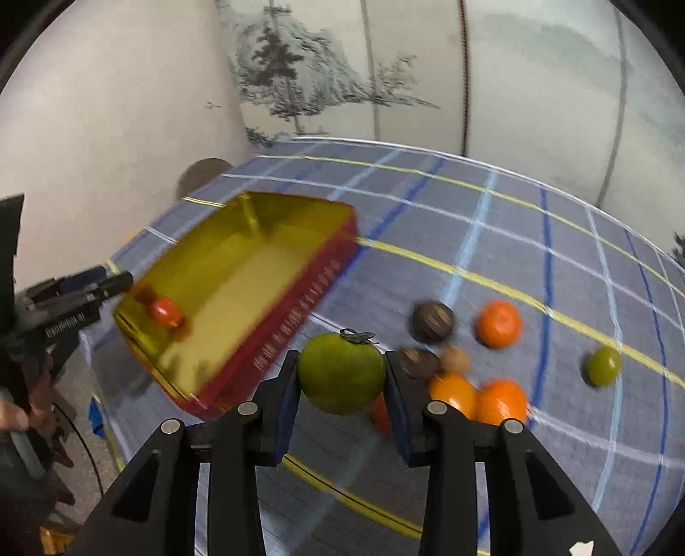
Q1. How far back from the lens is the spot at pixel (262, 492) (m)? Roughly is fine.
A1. 0.13 metres.

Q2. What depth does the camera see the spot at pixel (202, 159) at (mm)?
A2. 1392 millimetres.

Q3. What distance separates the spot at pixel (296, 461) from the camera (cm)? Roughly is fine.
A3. 15 centimetres.

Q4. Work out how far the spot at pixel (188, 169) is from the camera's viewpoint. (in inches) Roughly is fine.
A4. 52 inches.

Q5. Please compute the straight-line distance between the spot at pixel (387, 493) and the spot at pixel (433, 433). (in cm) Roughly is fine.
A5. 10 centimetres.

